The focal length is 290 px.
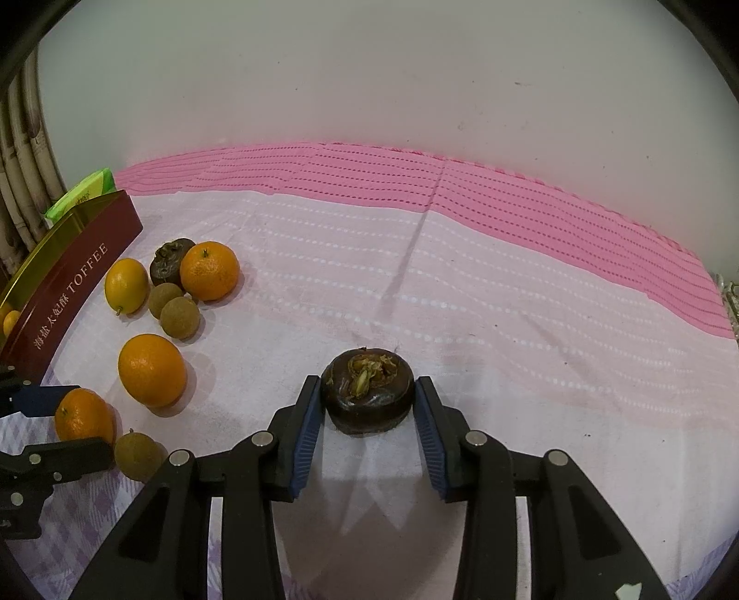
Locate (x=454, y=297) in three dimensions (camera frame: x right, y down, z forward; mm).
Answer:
(51, -9, 162)

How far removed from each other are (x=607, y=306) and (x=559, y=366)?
3.54 inches

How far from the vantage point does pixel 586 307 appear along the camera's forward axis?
162mm

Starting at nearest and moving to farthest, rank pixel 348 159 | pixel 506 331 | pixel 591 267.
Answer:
pixel 506 331, pixel 591 267, pixel 348 159

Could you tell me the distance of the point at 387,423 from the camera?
0.11 m

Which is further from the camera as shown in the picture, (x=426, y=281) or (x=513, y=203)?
(x=513, y=203)

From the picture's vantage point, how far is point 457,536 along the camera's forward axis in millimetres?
84

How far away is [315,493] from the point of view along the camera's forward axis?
97 mm

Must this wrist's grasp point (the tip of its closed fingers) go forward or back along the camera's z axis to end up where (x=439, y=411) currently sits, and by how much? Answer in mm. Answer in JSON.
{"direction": "back", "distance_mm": 38}

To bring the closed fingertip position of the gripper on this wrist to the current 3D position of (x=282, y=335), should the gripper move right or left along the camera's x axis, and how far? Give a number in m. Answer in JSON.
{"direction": "left", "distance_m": 0.046}

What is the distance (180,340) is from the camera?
143 mm

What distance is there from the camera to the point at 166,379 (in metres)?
0.10

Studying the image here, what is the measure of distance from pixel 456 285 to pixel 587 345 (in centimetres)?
9.7

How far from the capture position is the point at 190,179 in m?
0.30

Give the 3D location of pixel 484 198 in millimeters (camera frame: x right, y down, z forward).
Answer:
(112, -111, 242)

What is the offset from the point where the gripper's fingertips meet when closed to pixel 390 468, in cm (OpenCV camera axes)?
(0.8, 2.7, -2.5)

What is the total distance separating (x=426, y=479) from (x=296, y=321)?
0.340 ft

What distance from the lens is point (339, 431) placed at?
114 mm

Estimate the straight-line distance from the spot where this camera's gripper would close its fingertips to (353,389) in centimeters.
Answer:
2.7

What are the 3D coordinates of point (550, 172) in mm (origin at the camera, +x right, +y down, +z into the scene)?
(225, -174, 267)

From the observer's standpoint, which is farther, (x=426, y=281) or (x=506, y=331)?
(x=426, y=281)

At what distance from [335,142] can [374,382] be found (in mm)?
335

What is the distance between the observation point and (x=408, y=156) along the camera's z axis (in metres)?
0.30

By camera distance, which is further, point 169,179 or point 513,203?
point 169,179

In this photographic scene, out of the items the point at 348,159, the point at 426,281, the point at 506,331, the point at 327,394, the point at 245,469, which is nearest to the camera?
the point at 245,469

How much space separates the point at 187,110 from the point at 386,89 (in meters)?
0.35

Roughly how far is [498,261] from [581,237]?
123mm
